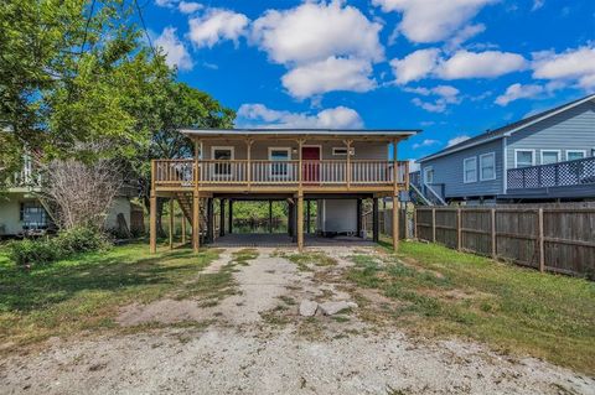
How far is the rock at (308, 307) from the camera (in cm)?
605.1
